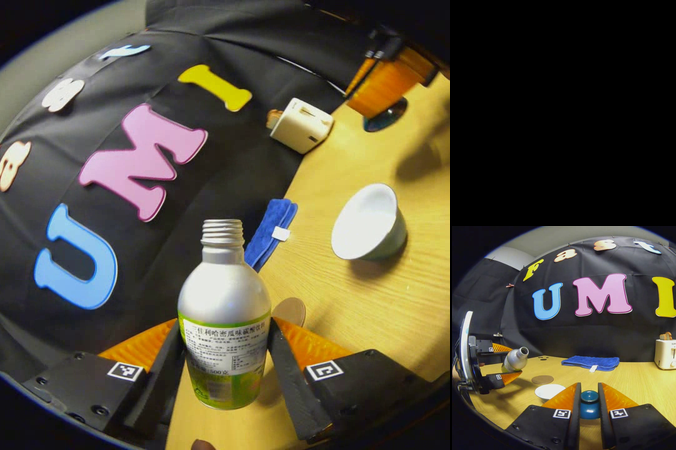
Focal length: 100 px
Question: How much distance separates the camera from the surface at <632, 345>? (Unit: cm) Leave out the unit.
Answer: 48.0

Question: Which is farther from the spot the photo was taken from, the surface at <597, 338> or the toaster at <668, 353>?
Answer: surface at <597, 338>

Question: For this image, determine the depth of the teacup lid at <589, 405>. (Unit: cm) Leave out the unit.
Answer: 8.5

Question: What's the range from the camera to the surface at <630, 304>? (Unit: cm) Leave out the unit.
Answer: 43.6

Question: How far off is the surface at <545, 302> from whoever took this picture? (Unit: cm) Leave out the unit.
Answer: 81.4

